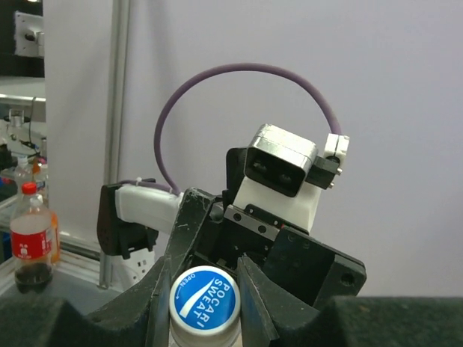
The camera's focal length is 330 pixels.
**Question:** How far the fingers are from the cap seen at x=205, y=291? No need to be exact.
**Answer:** 2 cm

